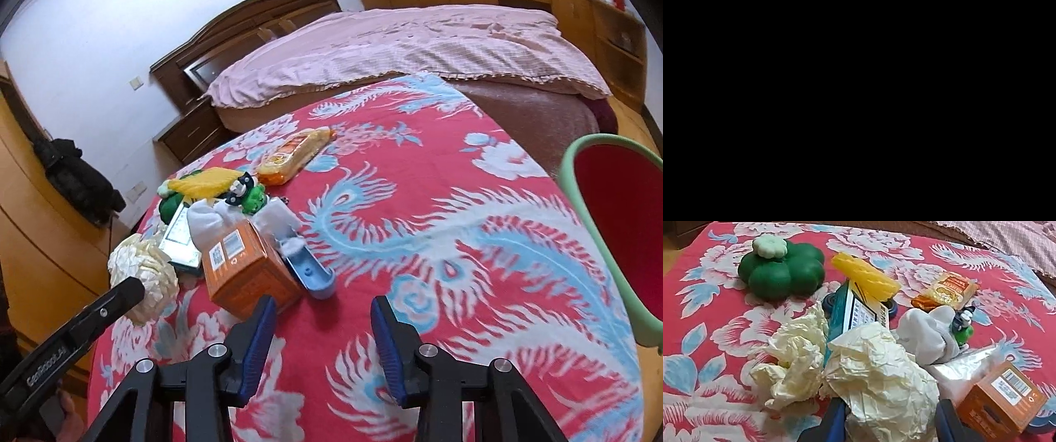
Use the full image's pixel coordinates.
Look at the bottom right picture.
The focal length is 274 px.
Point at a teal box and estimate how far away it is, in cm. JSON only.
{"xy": [852, 317], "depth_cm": 19.6}
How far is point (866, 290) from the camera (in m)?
0.23
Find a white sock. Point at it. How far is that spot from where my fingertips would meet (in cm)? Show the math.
Where the fingertips would meet: pixel (894, 407), depth: about 13.1 cm
White sock: pixel (926, 336), depth: about 18.5 cm
Forward = object depth - fingertip depth = 18.5 - 13.1 = 5.4 cm
Right of the fingertips: about 2.2 cm
Down from the fingertips: about -3.4 cm
Total distance = sqrt(forward^2 + right^2 + down^2) = sqrt(5.4^2 + 2.2^2 + (-3.4)^2) = 6.7 cm
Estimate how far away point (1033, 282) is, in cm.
41.6
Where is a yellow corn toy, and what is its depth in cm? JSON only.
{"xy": [864, 275], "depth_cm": 21.4}
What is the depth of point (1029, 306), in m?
0.35
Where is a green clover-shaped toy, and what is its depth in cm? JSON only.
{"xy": [782, 268], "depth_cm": 24.1}
